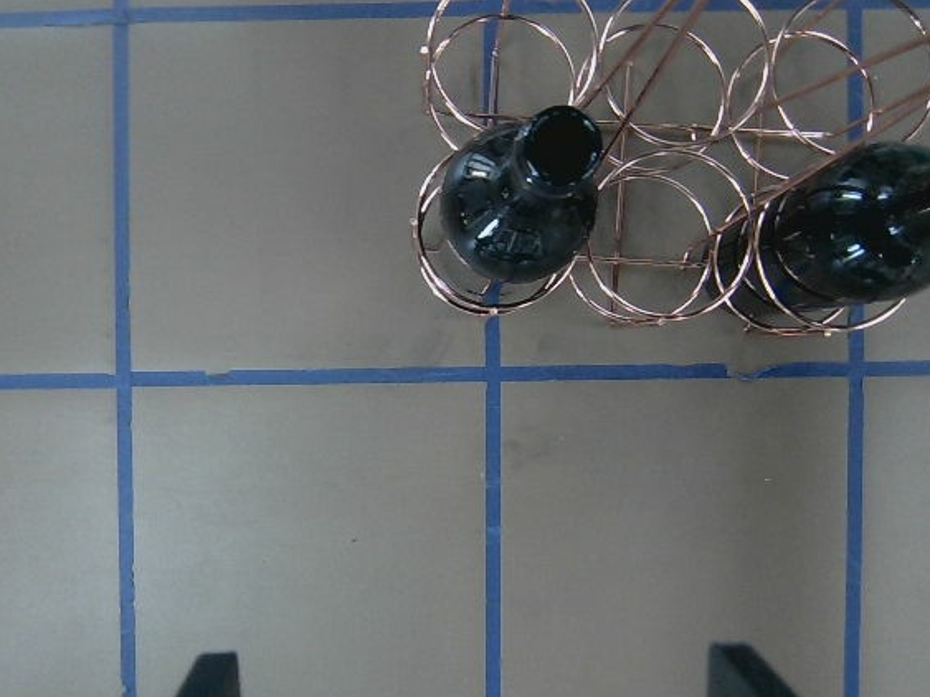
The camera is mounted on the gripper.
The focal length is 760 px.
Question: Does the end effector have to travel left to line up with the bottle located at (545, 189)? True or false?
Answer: False.

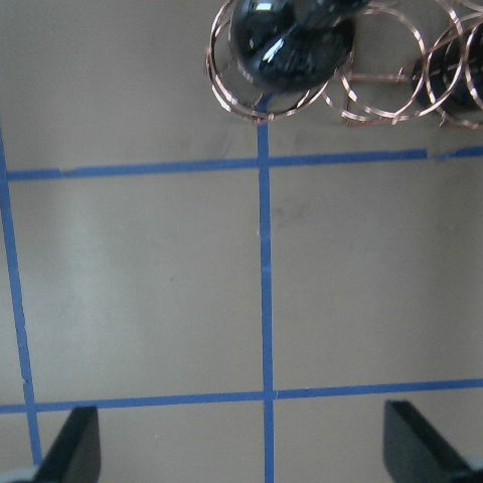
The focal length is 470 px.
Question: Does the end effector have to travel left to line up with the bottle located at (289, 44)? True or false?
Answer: False.

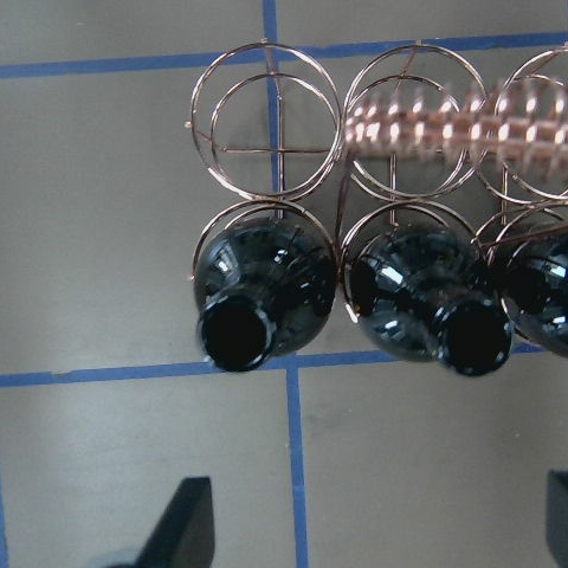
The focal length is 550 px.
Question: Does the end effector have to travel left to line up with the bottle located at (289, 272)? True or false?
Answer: True.

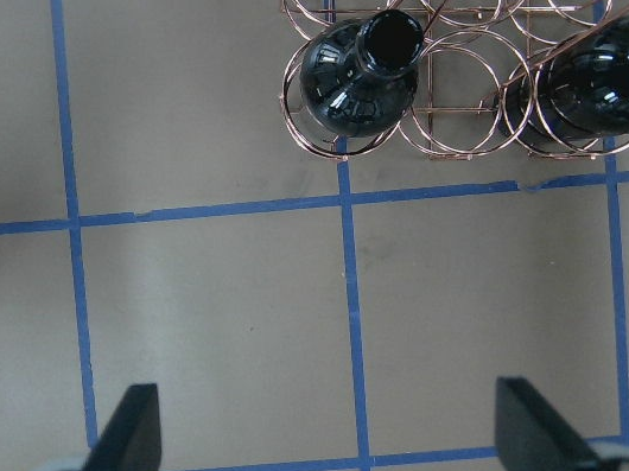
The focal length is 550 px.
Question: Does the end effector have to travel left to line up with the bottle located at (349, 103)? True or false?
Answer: False.

